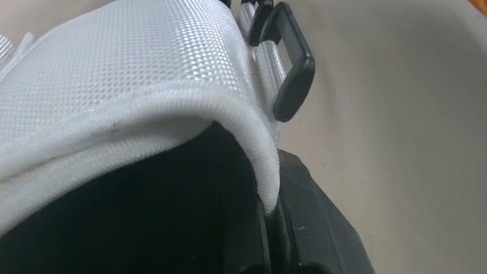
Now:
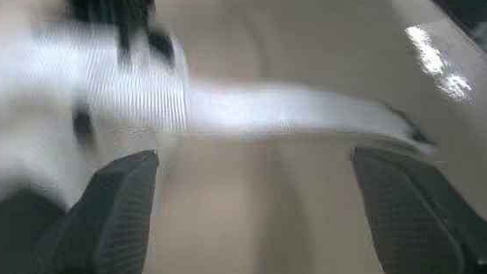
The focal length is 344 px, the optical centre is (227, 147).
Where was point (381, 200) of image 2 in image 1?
on the gripper
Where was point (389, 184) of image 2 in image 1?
on the gripper
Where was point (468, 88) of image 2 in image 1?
out of view
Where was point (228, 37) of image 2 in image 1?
hidden
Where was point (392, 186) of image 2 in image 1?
on the gripper
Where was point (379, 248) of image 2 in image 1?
on the gripper
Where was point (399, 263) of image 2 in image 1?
on the gripper
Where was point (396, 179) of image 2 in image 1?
on the gripper
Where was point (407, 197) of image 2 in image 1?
on the gripper
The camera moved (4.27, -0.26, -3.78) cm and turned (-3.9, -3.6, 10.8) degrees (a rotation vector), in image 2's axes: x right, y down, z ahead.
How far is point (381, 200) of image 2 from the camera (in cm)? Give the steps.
Match in image 1: it moves with the camera, so can't triangulate
Estimated depth ~ 8.4 cm
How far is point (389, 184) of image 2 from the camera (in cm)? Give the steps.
Match in image 1: it moves with the camera, so can't triangulate
Estimated depth ~ 8.0 cm
